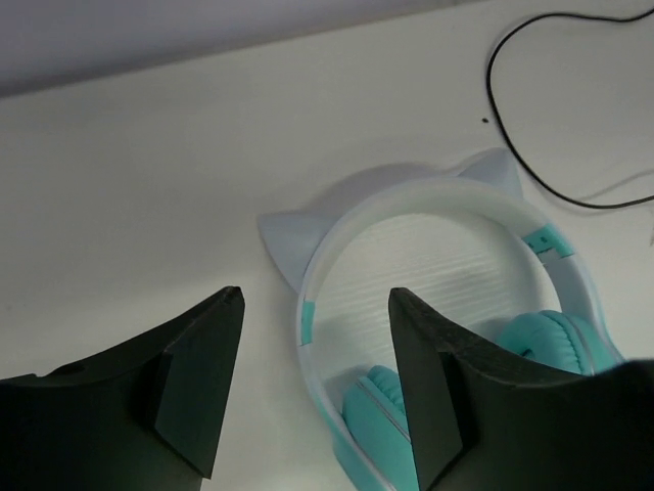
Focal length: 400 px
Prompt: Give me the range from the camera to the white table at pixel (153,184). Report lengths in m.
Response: Roughly 0.246 meters.

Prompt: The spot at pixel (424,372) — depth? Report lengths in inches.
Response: Roughly 3.9 inches.

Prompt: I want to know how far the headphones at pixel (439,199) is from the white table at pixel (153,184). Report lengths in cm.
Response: Roughly 18.2 centimeters.

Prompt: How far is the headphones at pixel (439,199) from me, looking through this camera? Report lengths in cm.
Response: Roughly 26.1 centimeters.

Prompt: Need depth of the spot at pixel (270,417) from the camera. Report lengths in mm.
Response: Roughly 245 millimeters.

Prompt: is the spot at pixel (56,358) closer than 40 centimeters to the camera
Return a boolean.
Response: True

